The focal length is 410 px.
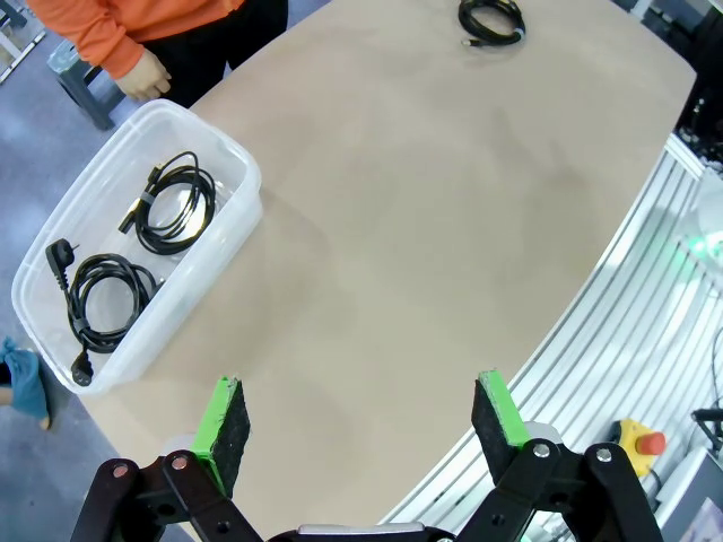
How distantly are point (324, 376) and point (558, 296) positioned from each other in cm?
30.7

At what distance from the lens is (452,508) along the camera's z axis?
1.799 ft

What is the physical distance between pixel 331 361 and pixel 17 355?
1635 millimetres

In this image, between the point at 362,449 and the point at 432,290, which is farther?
the point at 432,290

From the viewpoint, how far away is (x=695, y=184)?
2.170 ft

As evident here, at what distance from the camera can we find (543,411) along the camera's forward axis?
0.58 m

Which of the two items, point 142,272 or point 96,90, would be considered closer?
point 142,272

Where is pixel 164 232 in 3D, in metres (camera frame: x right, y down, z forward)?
(-0.263, -0.062, 0.506)

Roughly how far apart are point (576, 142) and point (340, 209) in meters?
0.36

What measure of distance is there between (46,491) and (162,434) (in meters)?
1.61

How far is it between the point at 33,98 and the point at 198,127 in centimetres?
240.7

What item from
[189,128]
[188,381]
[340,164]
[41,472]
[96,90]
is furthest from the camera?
[96,90]

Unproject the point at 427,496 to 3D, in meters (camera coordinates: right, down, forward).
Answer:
(0.102, 0.329, 0.554)

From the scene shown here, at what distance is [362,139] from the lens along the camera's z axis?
0.54m

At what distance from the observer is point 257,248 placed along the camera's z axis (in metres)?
0.51

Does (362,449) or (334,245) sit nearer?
(362,449)

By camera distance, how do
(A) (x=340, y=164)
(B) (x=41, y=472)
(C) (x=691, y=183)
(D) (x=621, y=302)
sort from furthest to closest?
(B) (x=41, y=472) → (C) (x=691, y=183) → (D) (x=621, y=302) → (A) (x=340, y=164)

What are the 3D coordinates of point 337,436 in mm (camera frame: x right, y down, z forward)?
(-27, 184, 452)

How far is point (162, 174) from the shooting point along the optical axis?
51.3 cm

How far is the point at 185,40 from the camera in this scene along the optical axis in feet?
2.20

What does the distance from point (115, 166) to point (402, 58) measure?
0.44 metres

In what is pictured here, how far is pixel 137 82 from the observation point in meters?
0.62

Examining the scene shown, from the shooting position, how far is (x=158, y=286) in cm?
48.1
